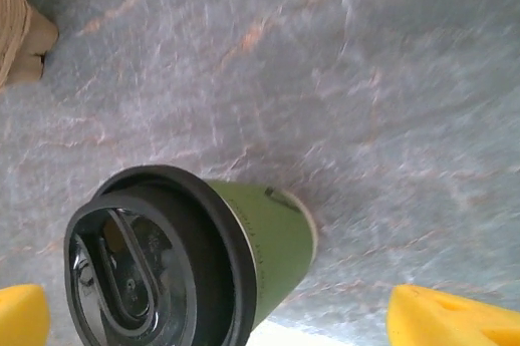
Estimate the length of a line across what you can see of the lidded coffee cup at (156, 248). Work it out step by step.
Physical size ≈ 7.6 cm
Edges: (92, 197), (255, 327)
Size in pixels = √((255 − 92)² + (327 − 197)²) = 208 px
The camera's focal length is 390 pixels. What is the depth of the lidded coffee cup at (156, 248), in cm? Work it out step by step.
Distance = focal length × physical size / size in pixels = 390 × 7.6 / 208 = 14.2 cm
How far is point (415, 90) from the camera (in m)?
0.200
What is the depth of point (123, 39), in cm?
32.4
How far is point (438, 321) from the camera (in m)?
0.074
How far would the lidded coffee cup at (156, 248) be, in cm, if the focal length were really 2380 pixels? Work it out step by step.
Distance = focal length × physical size / size in pixels = 2380 × 7.6 / 208 = 87.0 cm
